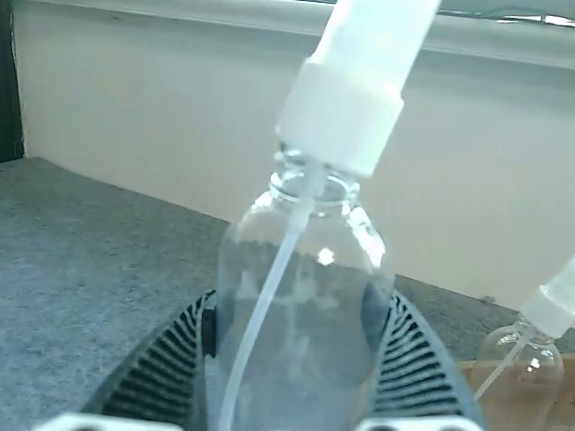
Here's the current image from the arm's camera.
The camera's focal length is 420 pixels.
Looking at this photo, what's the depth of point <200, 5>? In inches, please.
approx. 18.9 inches

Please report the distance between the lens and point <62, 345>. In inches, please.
approx. 12.6 inches

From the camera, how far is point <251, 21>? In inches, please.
approx. 18.0 inches

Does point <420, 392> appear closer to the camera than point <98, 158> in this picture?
yep

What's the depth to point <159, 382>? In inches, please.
approx. 3.4 inches

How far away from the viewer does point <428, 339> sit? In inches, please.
approx. 3.8 inches

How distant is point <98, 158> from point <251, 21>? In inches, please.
approx. 13.2 inches

